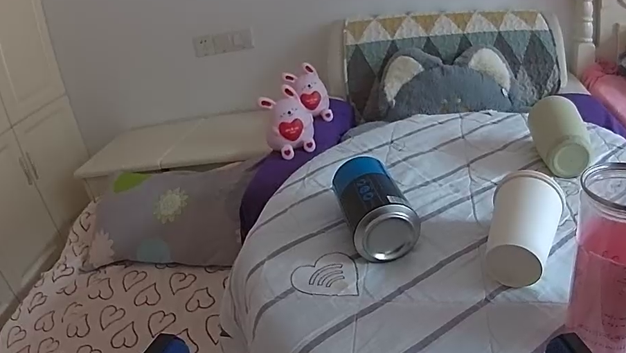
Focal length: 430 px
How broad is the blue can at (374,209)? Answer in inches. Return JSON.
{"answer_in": 2.3}
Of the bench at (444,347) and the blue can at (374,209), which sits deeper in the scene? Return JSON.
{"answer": "blue can"}
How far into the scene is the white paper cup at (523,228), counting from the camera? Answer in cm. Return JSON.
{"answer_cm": 33.7}
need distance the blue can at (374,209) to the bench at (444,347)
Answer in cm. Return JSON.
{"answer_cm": 13.6}
